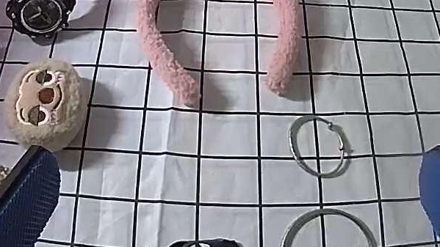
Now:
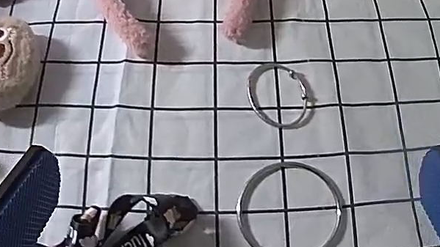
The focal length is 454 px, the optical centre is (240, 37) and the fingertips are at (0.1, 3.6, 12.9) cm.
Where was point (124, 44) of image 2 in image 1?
[171, 92]
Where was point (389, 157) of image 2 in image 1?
[416, 204]
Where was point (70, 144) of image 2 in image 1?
[118, 188]
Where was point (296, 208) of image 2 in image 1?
out of view
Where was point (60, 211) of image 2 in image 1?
out of view
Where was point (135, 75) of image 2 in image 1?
[182, 123]
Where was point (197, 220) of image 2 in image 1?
out of view
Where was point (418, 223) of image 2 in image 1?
out of view
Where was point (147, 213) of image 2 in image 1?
out of view
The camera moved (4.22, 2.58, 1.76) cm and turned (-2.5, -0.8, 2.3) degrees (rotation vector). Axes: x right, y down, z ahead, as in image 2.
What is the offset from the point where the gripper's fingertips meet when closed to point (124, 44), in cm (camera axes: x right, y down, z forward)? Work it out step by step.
Same point in image 1: (171, 92)
Lens distortion: small
With the camera's turn undone = (171, 92) rotated by (2.5, 0.8, -2.3) degrees = (180, 74)
Parallax in x = 180 - 124 = 56 px
Pixels from centre = 180 - 240 = -60 px
Depth = (focal length · move right - pixels from centre · move ahead) / parallax = (454 · 4.22 - (-60) · 1.76) / 56 = (1915.88 - (-105.6)) / 56 = 2021.48 / 56 = 36.1 cm
Right of the camera ≈ -9.5 cm
Down from the camera ≈ 0.6 cm
From the fingertips = (right, down, depth) - fingertips = (-9.5, 0.6, 36.1) - (0.1, 3.6, 12.9) = (-9.6, -3.0, 23.2) cm
Would closing now pinch that exact spot? no
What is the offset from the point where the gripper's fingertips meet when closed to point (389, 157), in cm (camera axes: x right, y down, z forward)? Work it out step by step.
Same point in image 1: (416, 204)
Lens distortion: too large to triangulate
Depth by eye ≈ 31.6 cm
Right of the camera ≈ 11.1 cm
Down from the camera ≈ 9.0 cm
From the fingertips = (right, down, depth) - fingertips = (11.1, 9.0, 31.6) - (0.1, 3.6, 12.9) = (11.0, 5.4, 18.7) cm
Would closing now pinch that exact spot? no
